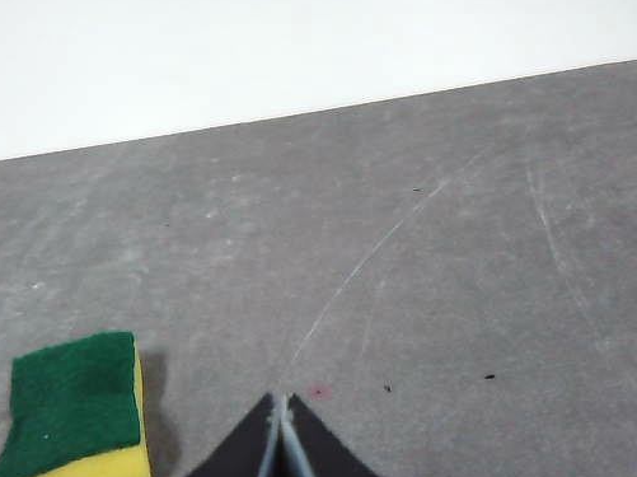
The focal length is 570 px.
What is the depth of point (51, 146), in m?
0.77
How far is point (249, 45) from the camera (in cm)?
69.6
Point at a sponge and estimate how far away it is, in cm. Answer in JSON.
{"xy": [74, 452], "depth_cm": 25.6}
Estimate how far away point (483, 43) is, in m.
0.69
